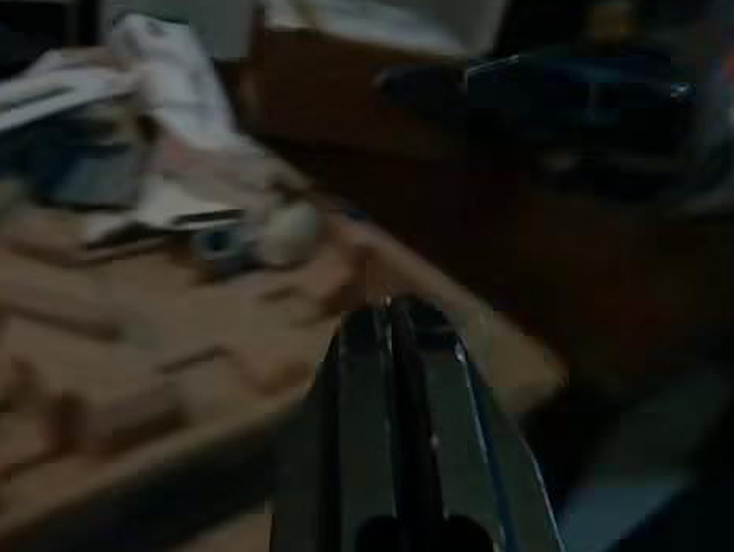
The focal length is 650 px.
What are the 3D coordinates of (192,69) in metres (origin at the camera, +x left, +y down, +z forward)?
(0.131, -0.158, 0.472)

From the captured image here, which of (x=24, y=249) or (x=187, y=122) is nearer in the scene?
(x=24, y=249)

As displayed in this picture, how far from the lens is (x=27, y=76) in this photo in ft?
1.507

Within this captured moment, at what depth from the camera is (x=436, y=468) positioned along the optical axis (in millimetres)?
70

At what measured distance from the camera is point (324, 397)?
0.085m

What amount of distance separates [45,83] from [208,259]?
0.187 m

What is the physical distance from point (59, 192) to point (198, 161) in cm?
9.7

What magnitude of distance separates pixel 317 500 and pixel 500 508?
1.9 cm

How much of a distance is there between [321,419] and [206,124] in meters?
0.414

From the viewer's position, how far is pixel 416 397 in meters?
0.081

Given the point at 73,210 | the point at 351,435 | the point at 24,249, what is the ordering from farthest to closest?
the point at 73,210 > the point at 24,249 > the point at 351,435

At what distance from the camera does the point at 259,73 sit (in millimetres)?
619

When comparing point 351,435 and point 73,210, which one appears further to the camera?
point 73,210

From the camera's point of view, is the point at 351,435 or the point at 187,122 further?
the point at 187,122

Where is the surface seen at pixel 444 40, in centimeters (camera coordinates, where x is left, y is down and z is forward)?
(-8.5, -25.2, 67.4)

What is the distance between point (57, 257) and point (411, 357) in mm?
323

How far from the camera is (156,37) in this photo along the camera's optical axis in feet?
1.508

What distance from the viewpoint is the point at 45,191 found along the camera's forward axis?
41.5 cm

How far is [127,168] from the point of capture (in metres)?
0.436

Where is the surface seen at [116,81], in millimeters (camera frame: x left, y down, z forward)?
(184, -144, 456)

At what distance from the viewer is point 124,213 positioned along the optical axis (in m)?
0.418

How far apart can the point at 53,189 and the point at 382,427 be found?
0.410 metres

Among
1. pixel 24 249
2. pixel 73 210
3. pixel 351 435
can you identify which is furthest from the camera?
pixel 73 210
